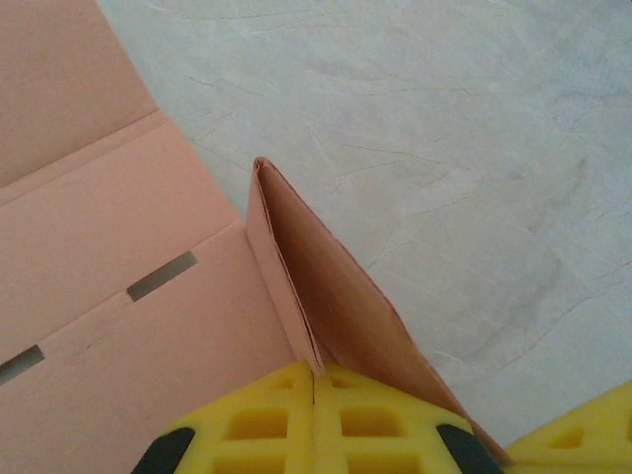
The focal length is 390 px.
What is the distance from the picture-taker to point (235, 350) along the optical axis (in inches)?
4.47

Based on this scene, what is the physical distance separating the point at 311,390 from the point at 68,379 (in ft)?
0.223

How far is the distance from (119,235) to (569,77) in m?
0.336

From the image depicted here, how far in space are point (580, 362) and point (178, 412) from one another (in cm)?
18.1

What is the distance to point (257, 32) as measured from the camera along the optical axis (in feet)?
0.635

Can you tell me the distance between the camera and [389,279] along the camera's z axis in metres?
0.162

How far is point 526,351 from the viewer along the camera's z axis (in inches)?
6.79

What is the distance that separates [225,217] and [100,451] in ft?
0.244

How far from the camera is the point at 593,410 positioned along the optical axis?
69 millimetres

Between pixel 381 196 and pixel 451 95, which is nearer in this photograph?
pixel 381 196

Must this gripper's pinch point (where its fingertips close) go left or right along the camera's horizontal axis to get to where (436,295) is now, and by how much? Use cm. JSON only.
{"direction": "right", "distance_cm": 5.4}

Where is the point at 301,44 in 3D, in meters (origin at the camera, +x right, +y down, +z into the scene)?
(-0.005, -0.101, 0.202)

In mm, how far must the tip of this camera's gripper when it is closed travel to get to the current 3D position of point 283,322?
25

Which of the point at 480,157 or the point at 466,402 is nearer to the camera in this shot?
the point at 466,402

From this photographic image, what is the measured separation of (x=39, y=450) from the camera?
0.305ft

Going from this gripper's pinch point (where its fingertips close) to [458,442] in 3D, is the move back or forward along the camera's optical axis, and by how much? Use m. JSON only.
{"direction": "back", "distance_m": 0.035}

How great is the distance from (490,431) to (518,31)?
0.292 m

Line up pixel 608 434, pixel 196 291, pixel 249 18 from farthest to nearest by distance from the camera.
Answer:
pixel 249 18, pixel 196 291, pixel 608 434

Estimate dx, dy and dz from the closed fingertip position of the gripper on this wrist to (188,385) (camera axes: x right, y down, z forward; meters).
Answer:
(-0.035, 0.006, 0.015)

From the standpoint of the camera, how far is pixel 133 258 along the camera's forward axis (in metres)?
0.116

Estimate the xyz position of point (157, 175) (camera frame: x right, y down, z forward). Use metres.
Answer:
(-0.052, -0.021, 0.131)

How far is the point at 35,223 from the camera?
0.112m

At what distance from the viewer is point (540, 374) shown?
17.0 centimetres

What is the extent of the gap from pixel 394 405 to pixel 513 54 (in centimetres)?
29.7

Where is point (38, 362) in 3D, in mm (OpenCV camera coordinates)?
(-72, 33, 101)

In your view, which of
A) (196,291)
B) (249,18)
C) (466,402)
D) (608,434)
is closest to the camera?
(608,434)

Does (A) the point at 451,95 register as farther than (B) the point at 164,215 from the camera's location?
Yes
